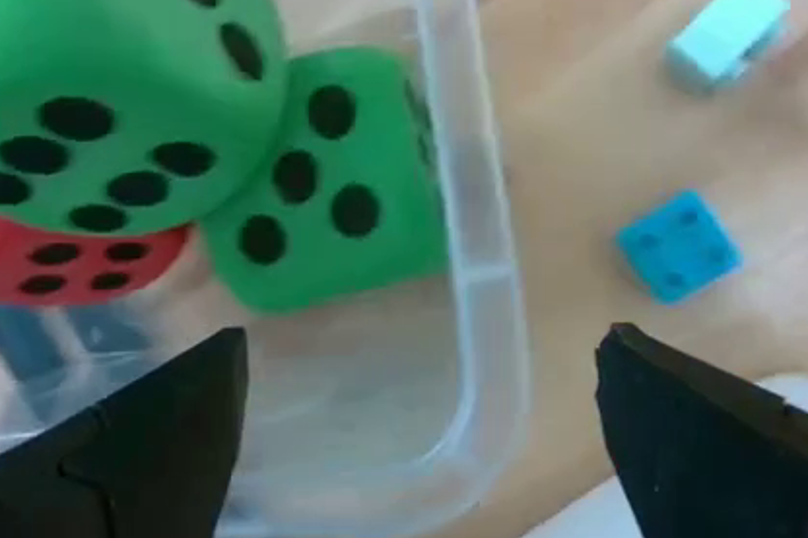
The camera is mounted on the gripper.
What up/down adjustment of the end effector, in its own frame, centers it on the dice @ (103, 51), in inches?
1.9 inches up
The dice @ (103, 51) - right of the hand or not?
no
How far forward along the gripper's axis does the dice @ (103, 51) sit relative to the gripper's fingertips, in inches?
1.7 inches
